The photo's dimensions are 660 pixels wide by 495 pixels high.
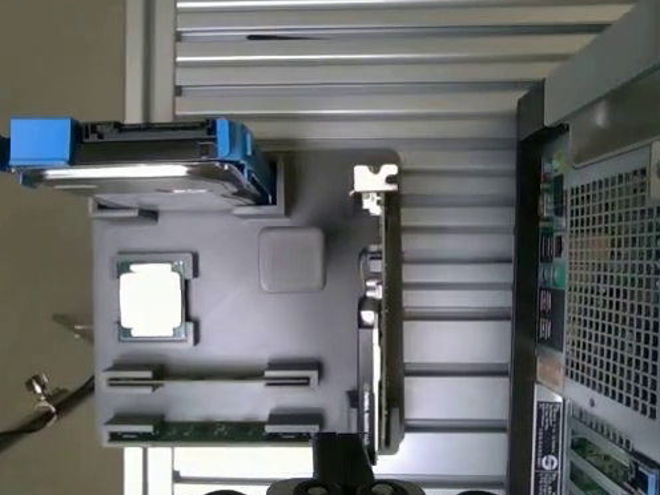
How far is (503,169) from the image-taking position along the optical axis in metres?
0.375

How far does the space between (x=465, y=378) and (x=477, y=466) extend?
6.2 cm

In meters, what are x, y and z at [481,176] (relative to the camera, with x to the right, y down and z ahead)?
(0.105, -0.050, 0.375)

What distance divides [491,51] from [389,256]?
0.533ft

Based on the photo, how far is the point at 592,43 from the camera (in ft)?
0.866

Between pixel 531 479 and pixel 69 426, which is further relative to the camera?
pixel 69 426

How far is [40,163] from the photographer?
21.3 cm

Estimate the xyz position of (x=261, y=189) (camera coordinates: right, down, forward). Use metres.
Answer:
(-0.040, -0.033, 0.302)

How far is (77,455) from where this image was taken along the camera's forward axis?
1.209 m

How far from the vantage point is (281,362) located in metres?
0.364

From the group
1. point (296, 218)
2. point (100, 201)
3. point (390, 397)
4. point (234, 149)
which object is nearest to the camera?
point (234, 149)

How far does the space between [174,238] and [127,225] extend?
0.036 m

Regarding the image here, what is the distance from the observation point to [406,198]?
0.376 metres

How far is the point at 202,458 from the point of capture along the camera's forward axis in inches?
14.55

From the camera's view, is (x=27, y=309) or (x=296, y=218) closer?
(x=296, y=218)

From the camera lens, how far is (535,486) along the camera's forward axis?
0.355m

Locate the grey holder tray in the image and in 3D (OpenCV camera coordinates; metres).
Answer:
(232,329), at (-0.069, 0.058, 0.364)

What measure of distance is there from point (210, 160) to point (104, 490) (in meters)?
1.263
